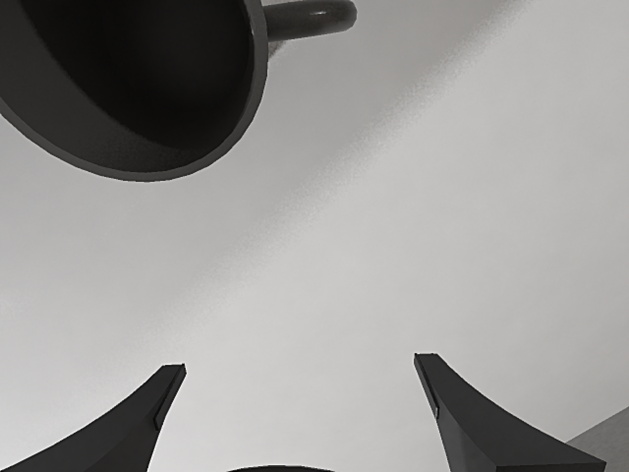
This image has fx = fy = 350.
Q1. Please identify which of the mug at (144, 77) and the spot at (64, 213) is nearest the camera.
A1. the mug at (144, 77)

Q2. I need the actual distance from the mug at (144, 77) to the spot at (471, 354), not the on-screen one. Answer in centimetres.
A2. around 35.3cm

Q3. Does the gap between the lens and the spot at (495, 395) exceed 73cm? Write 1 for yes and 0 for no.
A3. 0

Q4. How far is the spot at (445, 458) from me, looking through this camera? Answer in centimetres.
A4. around 43.9cm

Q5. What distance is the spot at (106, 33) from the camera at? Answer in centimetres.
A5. around 16.8cm

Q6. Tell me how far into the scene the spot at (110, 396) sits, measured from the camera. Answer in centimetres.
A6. around 28.6cm

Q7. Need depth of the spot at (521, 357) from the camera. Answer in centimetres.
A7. around 36.4cm

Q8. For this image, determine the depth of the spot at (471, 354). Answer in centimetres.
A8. around 34.6cm

